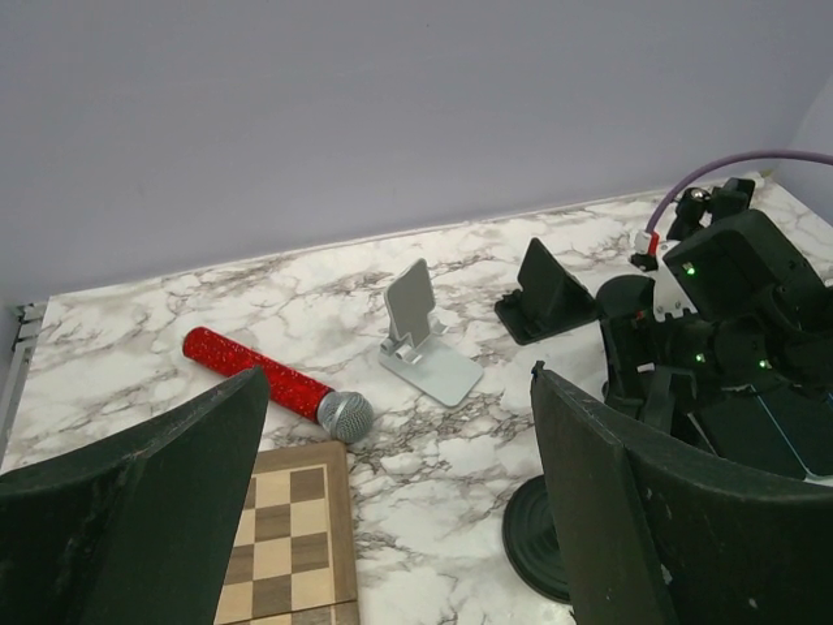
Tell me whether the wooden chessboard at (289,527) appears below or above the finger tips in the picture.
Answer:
below
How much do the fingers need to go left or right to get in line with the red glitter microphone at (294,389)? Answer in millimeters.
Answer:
left: 121
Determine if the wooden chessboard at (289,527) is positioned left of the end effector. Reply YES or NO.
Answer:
YES
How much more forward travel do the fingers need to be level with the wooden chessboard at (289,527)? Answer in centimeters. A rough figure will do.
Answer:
6
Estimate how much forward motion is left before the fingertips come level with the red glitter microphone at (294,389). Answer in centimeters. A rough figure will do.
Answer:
20
